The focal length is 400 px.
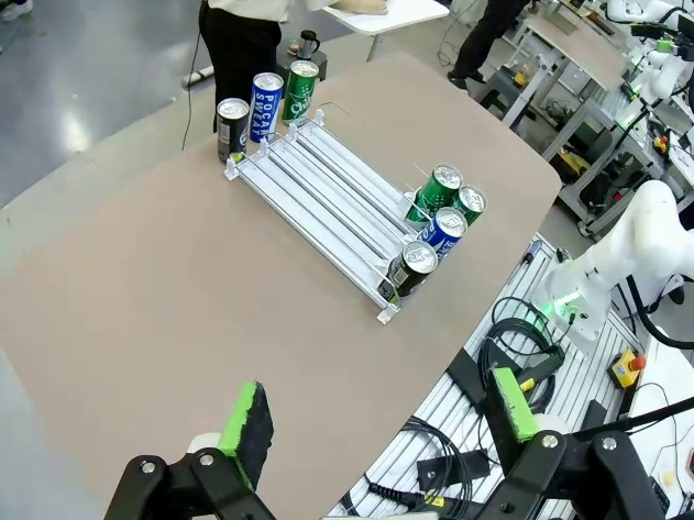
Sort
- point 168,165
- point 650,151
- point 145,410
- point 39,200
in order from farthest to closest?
point 650,151
point 39,200
point 168,165
point 145,410

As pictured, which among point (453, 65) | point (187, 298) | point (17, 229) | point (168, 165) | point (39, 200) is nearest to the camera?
point (187, 298)

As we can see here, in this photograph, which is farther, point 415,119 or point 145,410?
point 415,119

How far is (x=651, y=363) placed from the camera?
0.826m

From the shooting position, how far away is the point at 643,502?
0.061 m

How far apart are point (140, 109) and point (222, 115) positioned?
5.371 ft

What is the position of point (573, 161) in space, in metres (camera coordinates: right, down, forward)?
(1.456, -0.640, 2.226)

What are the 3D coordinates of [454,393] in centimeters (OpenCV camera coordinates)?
(21.6, 26.7, 75.0)

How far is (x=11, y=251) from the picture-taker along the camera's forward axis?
1.287 m

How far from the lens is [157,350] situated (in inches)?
19.94

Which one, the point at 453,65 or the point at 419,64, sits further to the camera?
the point at 453,65

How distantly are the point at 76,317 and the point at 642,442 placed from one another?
3.962ft

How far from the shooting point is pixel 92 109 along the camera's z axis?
5.751ft

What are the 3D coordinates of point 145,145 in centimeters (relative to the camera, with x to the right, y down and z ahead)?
(-98.8, -56.3, 173.2)

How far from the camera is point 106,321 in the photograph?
0.501 metres

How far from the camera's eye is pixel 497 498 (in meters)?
0.071

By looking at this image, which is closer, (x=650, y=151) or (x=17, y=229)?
(x=17, y=229)

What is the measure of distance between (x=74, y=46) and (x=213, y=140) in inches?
93.45

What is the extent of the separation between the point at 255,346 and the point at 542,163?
0.864 metres

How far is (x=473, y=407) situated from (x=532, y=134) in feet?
8.226

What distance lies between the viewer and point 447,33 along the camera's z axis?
3172 millimetres

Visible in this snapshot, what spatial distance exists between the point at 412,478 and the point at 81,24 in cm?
330.7

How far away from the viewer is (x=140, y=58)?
2026 mm
